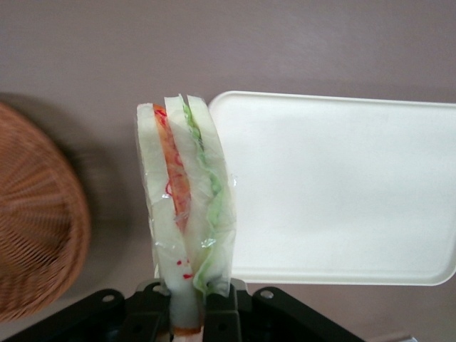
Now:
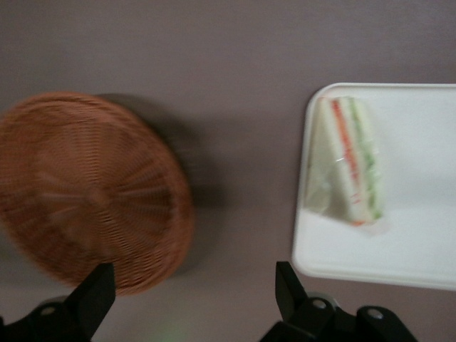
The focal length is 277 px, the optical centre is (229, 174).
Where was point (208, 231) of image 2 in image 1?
[114, 242]
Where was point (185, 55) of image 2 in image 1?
[82, 57]
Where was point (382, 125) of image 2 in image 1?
[276, 132]
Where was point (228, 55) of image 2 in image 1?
[127, 60]
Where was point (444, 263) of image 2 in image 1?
[339, 261]
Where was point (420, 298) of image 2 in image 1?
[322, 297]
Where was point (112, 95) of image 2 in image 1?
out of view
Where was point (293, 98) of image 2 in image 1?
hidden
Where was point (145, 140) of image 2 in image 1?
[31, 141]
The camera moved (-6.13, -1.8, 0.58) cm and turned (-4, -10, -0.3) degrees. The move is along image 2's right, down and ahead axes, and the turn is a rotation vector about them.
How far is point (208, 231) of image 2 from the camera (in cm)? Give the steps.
In image 1: (114, 242)
Lens distortion: small
Without the rotation = (114, 242) rotated by (4, 10, 0.3) degrees = (168, 218)
Disparity in x = 168 - 208 = -40 px
Pixels from centre = 168 - 229 = -61 px
Depth = (focal length * move right - pixels from centre * move ahead) / disparity = (277 * (-6.13) - (-61) * 0.58) / (-40) = (-1698.01 - (-35.38)) / (-40) = -1662.63 / (-40) = 41.6 cm
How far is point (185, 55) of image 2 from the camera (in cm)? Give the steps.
In image 1: (82, 57)
Lens distortion: small
Without the rotation = (82, 57) rotated by (4, 10, 0.3) degrees = (136, 42)
Disparity in x = 136 - 185 = -49 px
Pixels from centre = 136 - 229 = -93 px
Depth = (focal length * move right - pixels from centre * move ahead) / disparity = (277 * (-6.13) - (-93) * 0.58) / (-49) = (-1698.01 - (-53.94)) / (-49) = -1644.07 / (-49) = 33.6 cm
